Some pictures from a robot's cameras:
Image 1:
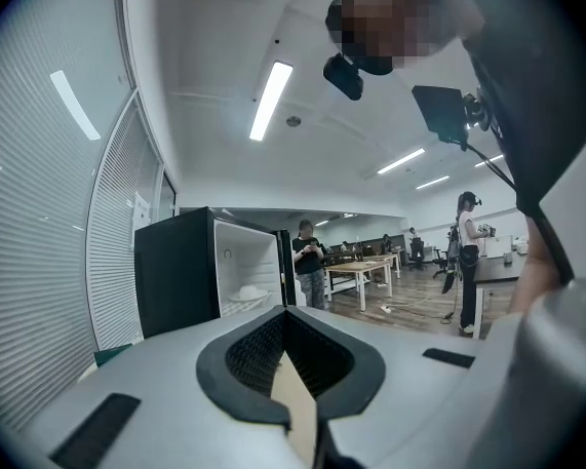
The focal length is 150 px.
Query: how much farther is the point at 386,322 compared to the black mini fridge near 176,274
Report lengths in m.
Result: 1.62 m
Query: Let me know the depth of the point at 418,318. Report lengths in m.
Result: 1.78 m
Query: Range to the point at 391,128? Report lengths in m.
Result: 2.68 m
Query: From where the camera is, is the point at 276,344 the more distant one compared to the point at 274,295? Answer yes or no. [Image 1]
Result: No
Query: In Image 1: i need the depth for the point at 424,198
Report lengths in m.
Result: 5.01 m
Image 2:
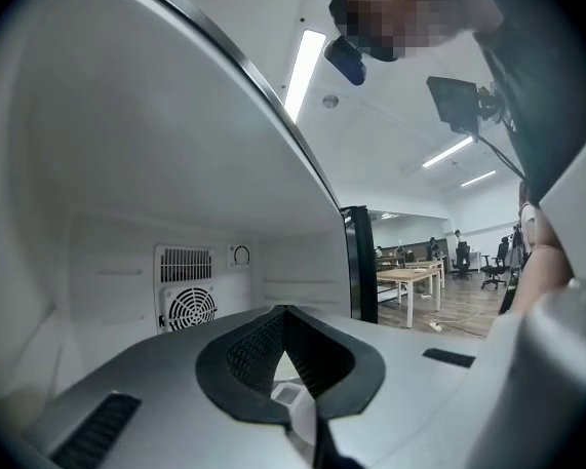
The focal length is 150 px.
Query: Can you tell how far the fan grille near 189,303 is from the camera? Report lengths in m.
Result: 0.19 m
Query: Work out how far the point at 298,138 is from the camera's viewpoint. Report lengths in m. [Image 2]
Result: 0.10 m
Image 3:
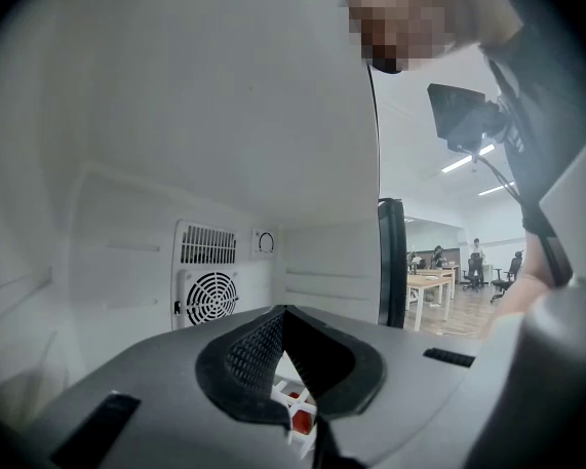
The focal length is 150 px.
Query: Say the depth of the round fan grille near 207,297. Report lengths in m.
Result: 0.19 m
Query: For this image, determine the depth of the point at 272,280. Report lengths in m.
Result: 0.32 m
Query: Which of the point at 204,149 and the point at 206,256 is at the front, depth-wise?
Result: The point at 204,149
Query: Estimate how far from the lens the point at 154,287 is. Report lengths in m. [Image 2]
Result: 0.16 m
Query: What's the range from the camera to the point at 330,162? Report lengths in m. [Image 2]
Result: 3.18 m
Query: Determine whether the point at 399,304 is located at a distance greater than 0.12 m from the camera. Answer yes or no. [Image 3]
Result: Yes
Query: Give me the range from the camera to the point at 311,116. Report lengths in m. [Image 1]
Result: 2.45 m
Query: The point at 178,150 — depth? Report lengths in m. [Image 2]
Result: 0.07 m
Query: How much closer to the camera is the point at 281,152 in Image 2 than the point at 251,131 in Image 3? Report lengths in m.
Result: 0.02 m
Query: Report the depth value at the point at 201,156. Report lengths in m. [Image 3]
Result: 0.12 m
